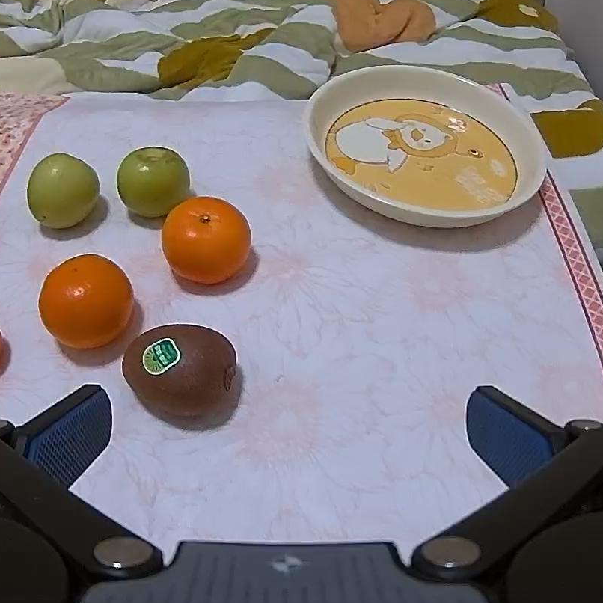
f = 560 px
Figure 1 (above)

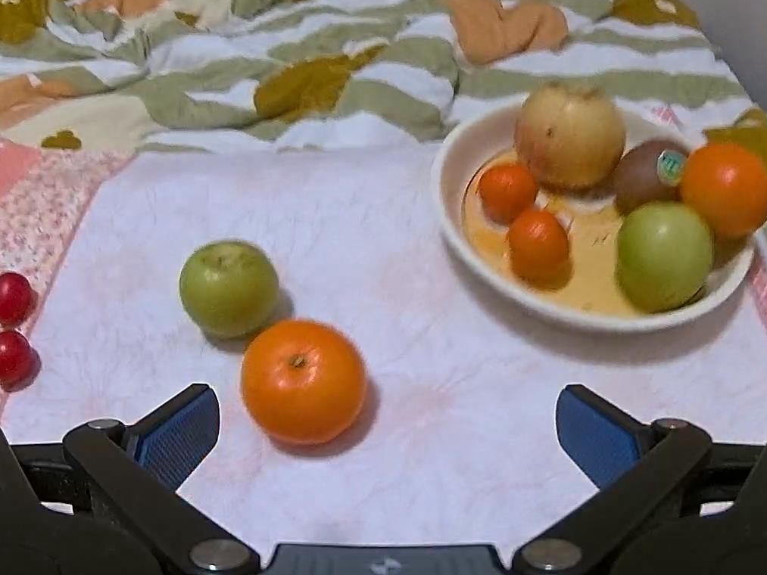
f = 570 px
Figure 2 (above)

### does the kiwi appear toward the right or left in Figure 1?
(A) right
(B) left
B

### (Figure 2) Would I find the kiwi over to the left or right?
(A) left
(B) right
B

